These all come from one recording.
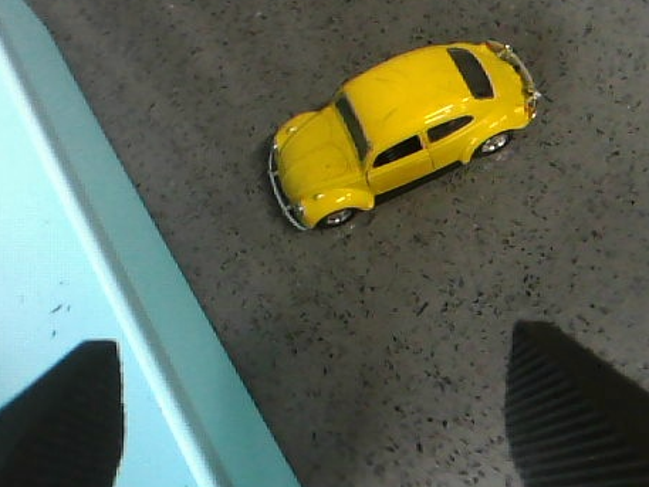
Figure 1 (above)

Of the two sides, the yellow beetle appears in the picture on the right.
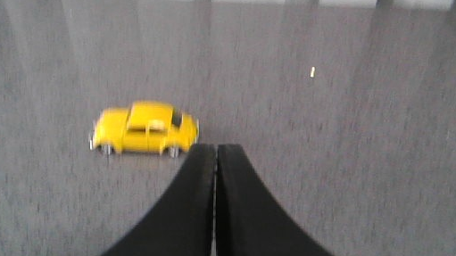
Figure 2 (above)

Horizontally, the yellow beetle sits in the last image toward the left.
